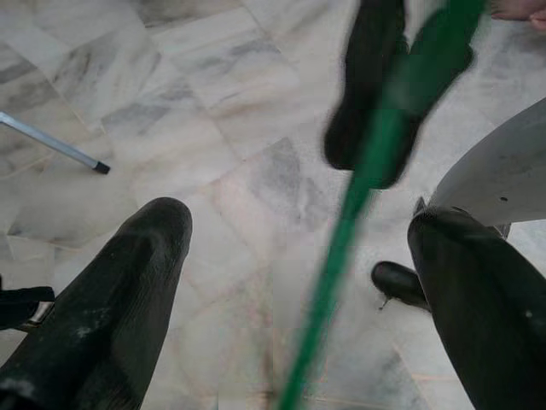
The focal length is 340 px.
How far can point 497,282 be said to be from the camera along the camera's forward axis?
0.212 feet

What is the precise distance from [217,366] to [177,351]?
89mm

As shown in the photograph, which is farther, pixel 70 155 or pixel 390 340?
pixel 70 155

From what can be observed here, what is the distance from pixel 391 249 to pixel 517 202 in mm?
501

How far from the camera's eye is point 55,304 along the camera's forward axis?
5.9 centimetres

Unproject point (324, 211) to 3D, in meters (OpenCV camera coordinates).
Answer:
(0.110, 0.012, 0.779)

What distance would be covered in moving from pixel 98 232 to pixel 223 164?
1.116ft

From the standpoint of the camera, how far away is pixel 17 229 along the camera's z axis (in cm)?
85.0

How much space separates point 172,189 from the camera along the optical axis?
0.837 meters

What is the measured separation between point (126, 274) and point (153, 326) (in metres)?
0.016

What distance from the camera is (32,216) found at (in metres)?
0.857

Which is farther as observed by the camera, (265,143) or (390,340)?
(265,143)

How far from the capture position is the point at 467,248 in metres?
0.074

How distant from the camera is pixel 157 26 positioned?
106.2 cm

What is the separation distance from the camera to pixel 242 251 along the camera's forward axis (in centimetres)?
75.4

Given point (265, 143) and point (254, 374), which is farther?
point (265, 143)

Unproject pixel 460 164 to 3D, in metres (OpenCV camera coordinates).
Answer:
(0.166, -0.037, 0.309)

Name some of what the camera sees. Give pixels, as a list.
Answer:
- blurred green hanger [348,214]
